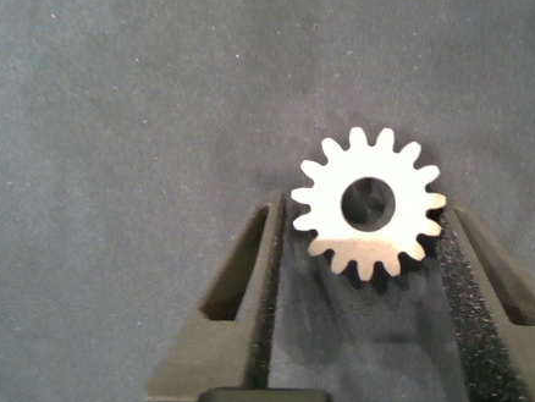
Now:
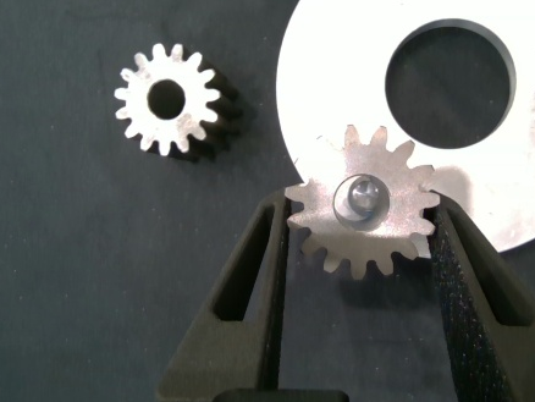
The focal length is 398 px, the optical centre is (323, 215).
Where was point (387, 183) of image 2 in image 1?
moved
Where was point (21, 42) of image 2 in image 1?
out of view
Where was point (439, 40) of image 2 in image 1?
out of view
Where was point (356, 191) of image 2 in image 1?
moved
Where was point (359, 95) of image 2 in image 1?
out of view
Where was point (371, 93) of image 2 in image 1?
out of view
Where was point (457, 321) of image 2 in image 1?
on the gripper
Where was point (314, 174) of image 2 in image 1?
moved
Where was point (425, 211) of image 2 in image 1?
on the gripper
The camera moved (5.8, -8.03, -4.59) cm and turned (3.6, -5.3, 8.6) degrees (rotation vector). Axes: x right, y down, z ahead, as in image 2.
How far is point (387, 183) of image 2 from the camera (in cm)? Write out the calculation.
Same point in image 1: it moved, so can't triangulate
Depth by eye ≈ 10.8 cm
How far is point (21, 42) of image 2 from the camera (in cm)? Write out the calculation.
Same point in image 1: out of view, so can't triangulate
Depth by eye ≈ 17.9 cm
